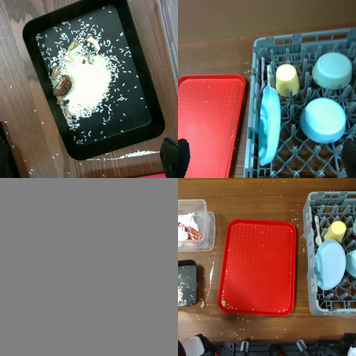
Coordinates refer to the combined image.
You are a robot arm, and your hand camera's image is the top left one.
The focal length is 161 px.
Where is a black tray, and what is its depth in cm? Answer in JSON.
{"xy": [136, 116], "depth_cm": 32.4}
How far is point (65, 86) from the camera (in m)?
0.30
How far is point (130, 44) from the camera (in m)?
0.30
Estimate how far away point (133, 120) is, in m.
0.33
